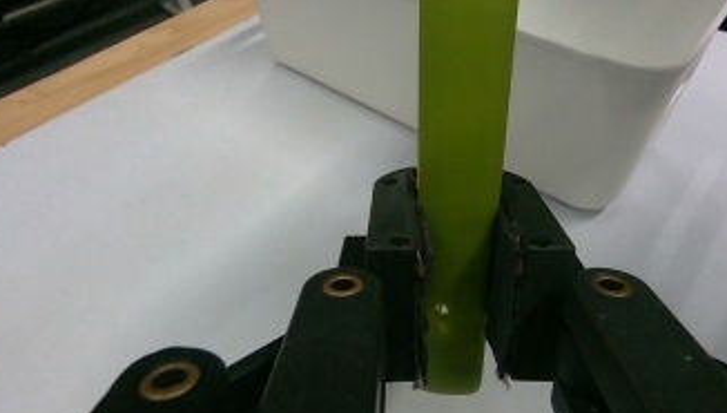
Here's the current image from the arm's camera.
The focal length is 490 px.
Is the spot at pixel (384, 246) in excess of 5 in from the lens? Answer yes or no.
no
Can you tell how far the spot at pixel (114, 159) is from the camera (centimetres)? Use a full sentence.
In this image, the depth of the spot at pixel (114, 159) is roughly 32 cm.
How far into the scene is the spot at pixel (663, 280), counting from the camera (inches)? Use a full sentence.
In camera coordinates, the spot at pixel (663, 280) has a depth of 9 in.
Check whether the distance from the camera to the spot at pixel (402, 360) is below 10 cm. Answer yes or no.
yes
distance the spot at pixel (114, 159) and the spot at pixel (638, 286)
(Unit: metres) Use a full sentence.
Measured in 3D, the distance from the spot at pixel (114, 159) to the spot at pixel (638, 286) is 0.32 m.
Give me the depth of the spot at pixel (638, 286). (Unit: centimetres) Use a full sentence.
The distance from the camera to the spot at pixel (638, 286) is 7 cm.
